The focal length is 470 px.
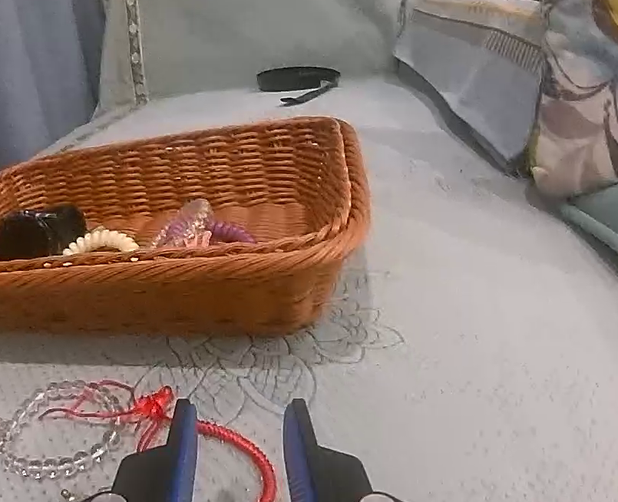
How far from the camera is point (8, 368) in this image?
8.52 inches

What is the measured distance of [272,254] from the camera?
17.6 centimetres

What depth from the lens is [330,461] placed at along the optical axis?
0.092 m

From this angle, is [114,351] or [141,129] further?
[141,129]

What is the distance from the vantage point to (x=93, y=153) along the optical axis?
1.128 feet

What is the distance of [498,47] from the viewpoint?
1.664 feet

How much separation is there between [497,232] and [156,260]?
9.92 inches

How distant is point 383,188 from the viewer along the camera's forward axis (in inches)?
15.79

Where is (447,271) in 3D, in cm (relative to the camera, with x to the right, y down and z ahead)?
(8.5, 1.1, 28.1)

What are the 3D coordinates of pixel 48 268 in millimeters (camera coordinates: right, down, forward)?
(-114, 6, 187)

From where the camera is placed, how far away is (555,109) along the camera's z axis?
331mm

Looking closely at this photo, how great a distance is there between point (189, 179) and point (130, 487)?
11.32 inches

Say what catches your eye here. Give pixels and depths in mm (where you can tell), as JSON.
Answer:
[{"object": "red cord bracelet", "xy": [245, 488]}, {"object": "bed", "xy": [513, 419], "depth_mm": 179}, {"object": "clear bead strand", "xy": [61, 442]}, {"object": "wicker basket", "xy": [122, 295]}]

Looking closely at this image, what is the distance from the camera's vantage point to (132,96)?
1091 mm

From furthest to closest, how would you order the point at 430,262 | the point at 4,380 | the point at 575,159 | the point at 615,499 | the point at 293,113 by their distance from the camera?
the point at 293,113
the point at 575,159
the point at 430,262
the point at 4,380
the point at 615,499

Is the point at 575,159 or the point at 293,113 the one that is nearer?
the point at 575,159

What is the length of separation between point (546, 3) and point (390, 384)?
32.7cm

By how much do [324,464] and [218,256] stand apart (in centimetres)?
10.6
